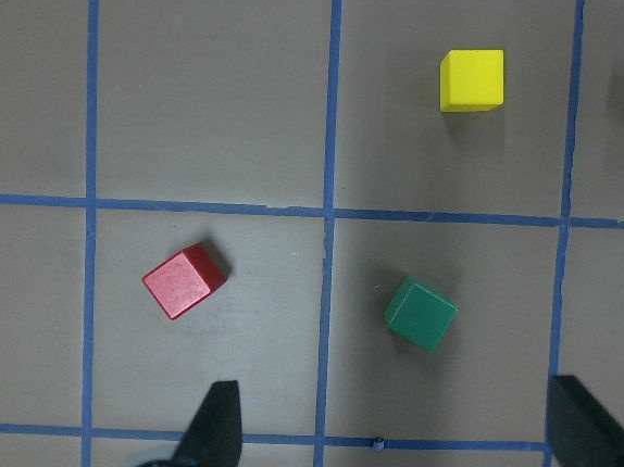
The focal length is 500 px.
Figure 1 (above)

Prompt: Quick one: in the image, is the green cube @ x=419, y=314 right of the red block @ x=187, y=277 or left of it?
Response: Right

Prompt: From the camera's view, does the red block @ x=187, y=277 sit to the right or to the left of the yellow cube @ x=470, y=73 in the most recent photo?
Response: Left

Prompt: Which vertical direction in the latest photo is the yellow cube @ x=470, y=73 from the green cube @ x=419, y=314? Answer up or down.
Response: Up

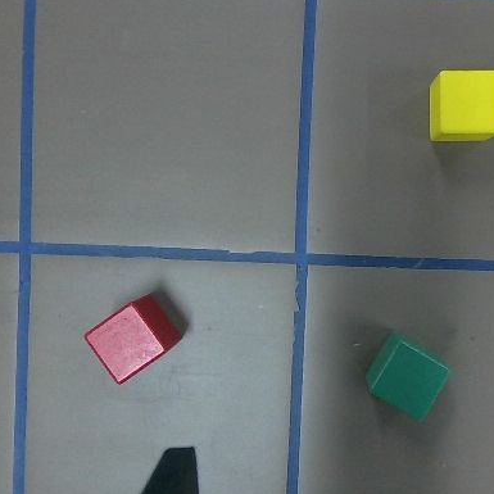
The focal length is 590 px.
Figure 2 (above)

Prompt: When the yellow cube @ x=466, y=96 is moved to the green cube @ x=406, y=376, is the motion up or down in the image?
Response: Down

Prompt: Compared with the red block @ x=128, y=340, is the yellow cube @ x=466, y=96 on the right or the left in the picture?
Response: Right

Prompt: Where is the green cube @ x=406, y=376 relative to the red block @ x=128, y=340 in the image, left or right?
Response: Right

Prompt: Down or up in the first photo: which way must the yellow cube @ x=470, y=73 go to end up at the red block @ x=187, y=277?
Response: Down

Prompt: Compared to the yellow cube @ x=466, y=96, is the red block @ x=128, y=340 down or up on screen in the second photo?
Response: Down

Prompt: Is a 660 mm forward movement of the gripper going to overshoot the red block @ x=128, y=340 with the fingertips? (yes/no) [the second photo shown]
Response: Yes

